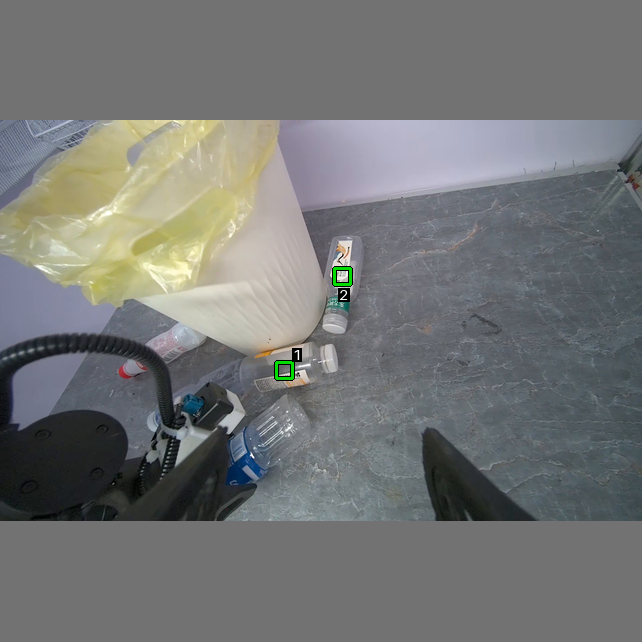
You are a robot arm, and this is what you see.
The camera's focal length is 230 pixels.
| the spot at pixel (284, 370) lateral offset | left 5.5 cm |
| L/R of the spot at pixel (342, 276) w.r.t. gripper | right |
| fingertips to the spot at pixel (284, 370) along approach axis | 19.9 cm |
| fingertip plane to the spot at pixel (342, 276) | 30.0 cm |
